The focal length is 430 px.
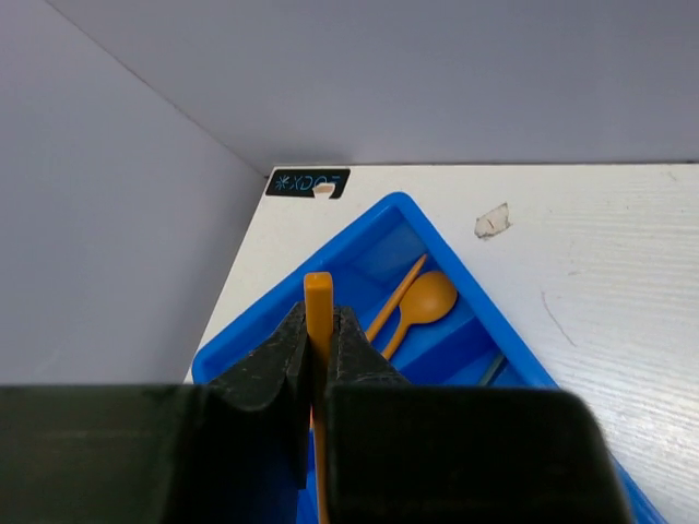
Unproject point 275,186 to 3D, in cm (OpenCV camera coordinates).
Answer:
(-7.2, -8.9, 47.5)

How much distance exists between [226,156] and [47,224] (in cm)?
19.6

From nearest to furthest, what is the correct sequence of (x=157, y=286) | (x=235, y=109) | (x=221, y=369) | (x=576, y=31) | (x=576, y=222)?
1. (x=576, y=31)
2. (x=576, y=222)
3. (x=221, y=369)
4. (x=235, y=109)
5. (x=157, y=286)

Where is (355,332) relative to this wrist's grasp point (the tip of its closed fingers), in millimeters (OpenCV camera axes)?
(9, 1, -37)

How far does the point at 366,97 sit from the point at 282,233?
17.0 centimetres

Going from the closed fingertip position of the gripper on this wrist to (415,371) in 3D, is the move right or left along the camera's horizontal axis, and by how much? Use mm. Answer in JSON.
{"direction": "right", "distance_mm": 50}

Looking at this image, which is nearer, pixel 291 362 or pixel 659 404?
pixel 291 362

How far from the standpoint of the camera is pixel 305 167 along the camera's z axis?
1.505 feet

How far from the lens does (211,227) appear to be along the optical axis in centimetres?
48.5

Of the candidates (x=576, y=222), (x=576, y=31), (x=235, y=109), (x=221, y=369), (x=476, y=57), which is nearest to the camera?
(x=576, y=31)

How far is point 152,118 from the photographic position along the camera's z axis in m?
0.419

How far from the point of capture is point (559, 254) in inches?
11.17

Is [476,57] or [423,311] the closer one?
[476,57]

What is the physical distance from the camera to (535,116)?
10.88 inches

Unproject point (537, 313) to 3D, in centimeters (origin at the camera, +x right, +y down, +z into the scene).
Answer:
(12.8, 3.1, 27.7)

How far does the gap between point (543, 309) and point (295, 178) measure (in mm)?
286

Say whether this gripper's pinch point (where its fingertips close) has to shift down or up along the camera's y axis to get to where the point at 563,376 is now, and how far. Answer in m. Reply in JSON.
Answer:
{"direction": "down", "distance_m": 0.049}

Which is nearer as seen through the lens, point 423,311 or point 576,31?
point 576,31

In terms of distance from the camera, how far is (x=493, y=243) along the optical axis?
31.3cm

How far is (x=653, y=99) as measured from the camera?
234mm

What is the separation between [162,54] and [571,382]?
1.296ft

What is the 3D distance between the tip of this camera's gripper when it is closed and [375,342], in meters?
0.186

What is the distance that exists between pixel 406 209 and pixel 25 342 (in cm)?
33.8

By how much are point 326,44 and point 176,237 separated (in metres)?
0.264

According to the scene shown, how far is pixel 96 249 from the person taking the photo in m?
0.395

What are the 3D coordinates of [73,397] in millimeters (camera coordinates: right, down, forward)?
(-22, 11, 34)

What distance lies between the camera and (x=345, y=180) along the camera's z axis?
1.375 feet
